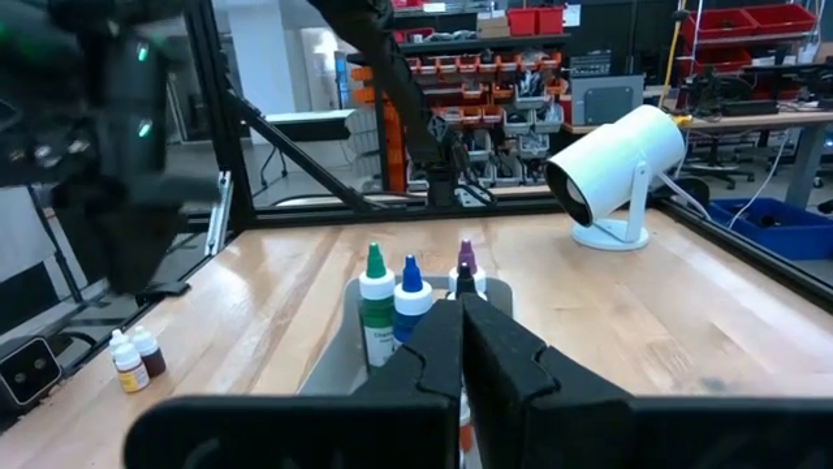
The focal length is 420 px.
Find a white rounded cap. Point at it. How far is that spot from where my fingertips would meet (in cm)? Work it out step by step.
Where the fingertips would meet: at (459, 308), depth ≈ 10.9 cm
White rounded cap: at (411, 301), depth ≈ 29.1 cm
Ahead = object depth - fingertip depth = 29.1 - 10.9 = 18.2 cm
Right of the fingertips ≈ -1.5 cm
Down from the fingertips ≈ 2.6 cm
Straight-line distance = √(ahead² + right² + down²) = √(18.2² + (-1.5)² + 2.6²) = 18.4 cm
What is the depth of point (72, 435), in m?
0.321
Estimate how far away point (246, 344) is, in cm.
42.0
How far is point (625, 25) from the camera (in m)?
4.276
